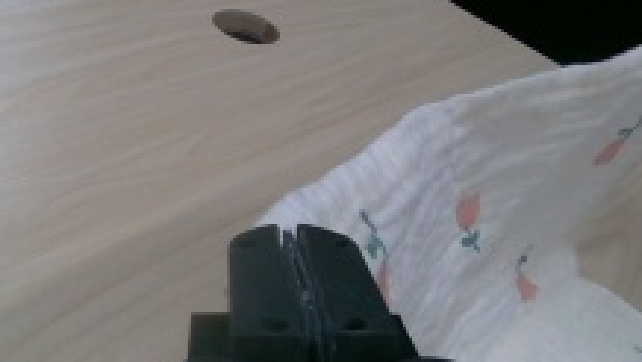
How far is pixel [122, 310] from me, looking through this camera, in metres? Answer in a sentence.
Along the camera's viewing axis, pixel [122, 310] is 0.242 m out.

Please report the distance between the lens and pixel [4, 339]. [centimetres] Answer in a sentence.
Pixel [4, 339] appears at a camera distance of 21.4 cm.

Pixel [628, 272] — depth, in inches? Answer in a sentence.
The depth of pixel [628, 272] is 15.1 in.

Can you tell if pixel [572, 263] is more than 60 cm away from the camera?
No

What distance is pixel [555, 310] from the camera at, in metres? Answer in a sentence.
The depth of pixel [555, 310] is 0.320 m.

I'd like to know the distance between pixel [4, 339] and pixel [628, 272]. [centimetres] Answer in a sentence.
The vector from pixel [4, 339] to pixel [628, 272] has a length of 33.1 cm.

